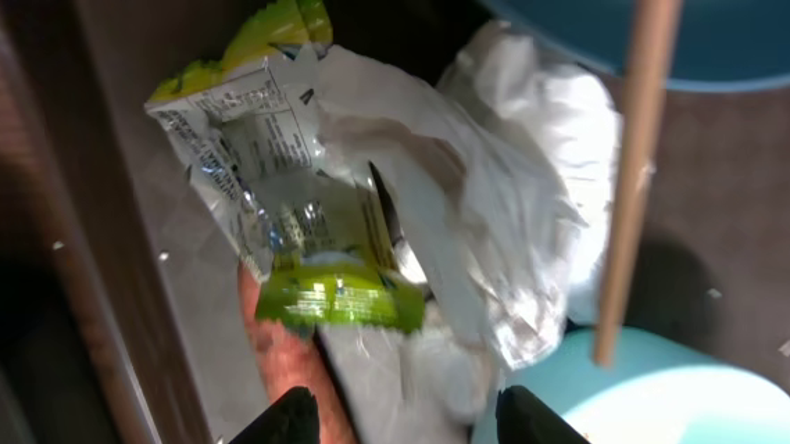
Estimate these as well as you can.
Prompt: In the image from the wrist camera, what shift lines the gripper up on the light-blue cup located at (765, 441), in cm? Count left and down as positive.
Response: (-13.1, 6.1)

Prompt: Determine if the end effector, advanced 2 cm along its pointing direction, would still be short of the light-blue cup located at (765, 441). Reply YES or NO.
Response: YES

